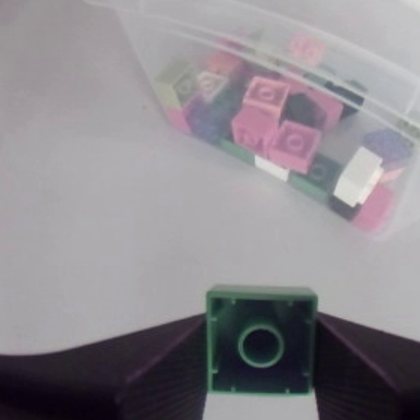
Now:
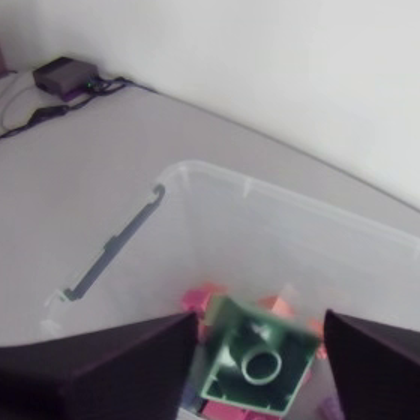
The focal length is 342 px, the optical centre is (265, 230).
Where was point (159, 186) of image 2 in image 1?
out of view
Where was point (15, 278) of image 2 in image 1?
[41, 60]
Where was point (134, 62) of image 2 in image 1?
out of view
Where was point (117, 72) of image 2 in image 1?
out of view
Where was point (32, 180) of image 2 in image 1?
out of view
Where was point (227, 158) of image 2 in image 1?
out of view
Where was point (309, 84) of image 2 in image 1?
out of view
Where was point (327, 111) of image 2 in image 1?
out of view
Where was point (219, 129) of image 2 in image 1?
out of view
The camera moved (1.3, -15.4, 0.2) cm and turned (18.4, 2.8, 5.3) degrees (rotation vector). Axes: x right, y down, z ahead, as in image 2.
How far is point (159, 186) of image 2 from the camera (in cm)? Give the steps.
Match in image 1: out of view, so can't triangulate
Depth by eye: about 27.2 cm
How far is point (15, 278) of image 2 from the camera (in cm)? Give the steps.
Match in image 1: (41, 60)
Lens distortion: too large to triangulate
Depth by eye: about 39.4 cm
